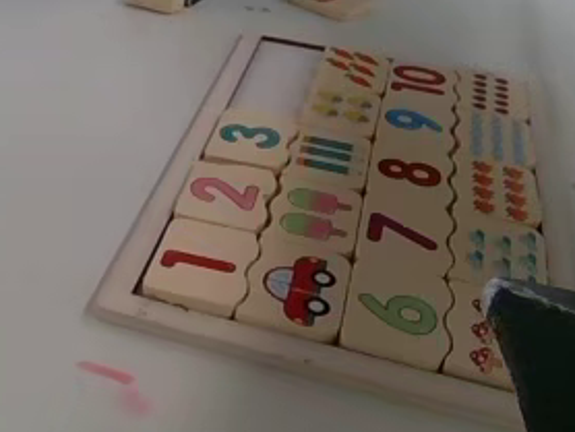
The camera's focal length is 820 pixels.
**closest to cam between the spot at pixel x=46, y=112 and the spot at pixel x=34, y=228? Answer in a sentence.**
The spot at pixel x=34, y=228 is nearer.

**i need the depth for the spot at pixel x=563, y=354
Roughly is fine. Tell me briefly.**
9 cm or so.

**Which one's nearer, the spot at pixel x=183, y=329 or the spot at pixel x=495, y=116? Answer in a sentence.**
The spot at pixel x=183, y=329 is closer.

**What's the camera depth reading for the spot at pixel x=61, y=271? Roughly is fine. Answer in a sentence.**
I'd estimate 23 cm.

